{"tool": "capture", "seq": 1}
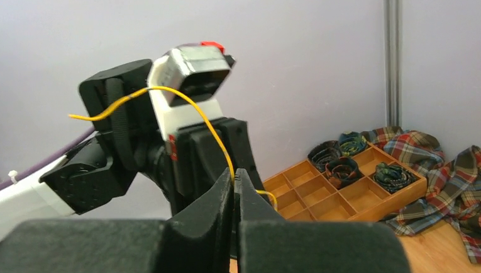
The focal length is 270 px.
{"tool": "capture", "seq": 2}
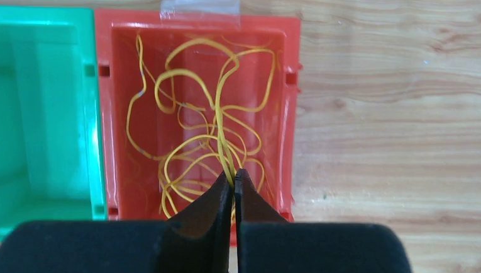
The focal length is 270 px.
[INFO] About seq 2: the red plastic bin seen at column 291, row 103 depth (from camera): 17 centimeters
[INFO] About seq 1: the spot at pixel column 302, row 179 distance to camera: 79 centimeters
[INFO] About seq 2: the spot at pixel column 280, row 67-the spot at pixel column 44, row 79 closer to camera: the spot at pixel column 280, row 67
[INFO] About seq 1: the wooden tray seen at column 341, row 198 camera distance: 65 centimeters
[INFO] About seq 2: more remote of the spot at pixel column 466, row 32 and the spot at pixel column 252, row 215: the spot at pixel column 466, row 32
